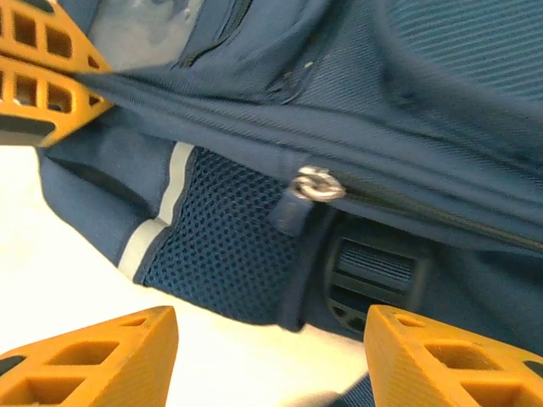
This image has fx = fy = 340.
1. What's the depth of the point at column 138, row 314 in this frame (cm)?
8.6
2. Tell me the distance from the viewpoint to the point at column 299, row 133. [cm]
10.7
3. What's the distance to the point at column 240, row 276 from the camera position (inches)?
5.4
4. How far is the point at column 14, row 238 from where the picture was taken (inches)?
8.8
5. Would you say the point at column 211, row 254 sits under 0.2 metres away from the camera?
yes
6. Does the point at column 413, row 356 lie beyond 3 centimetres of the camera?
yes
